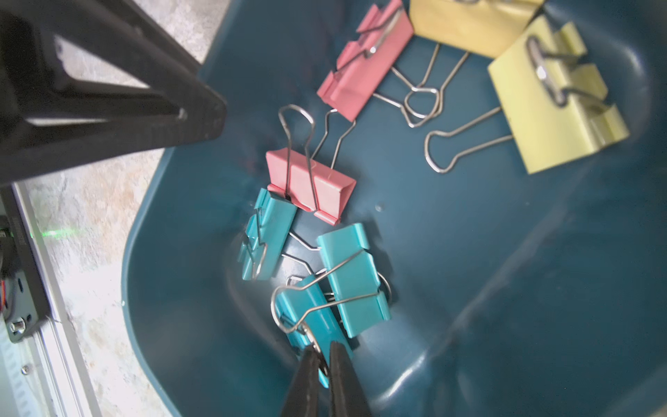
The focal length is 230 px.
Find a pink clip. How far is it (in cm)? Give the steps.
Position in the image: (348, 87)
Edges: (348, 42), (389, 69)
Size in pixels = sqrt((389 - 348)^2 + (69 - 42)^2) = 49 px
Physical size: about 2.6 cm
Depth = focal length * physical size / size in pixels = 230 * 2.6 / 49 = 12.2 cm
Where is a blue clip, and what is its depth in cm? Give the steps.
Position in the image: (269, 225)
Edges: (249, 280), (279, 197)
Size in pixels = sqrt((279 - 249)^2 + (280 - 197)^2) = 88 px
Physical size: about 5.2 cm
Depth = focal length * physical size / size in pixels = 230 * 5.2 / 88 = 13.6 cm
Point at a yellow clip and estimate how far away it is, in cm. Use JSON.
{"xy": [480, 26], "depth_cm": 10.0}
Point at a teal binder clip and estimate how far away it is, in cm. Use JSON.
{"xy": [318, 330], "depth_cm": 12.9}
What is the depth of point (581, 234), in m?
0.095
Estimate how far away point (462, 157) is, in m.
0.115
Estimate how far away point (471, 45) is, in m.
0.105
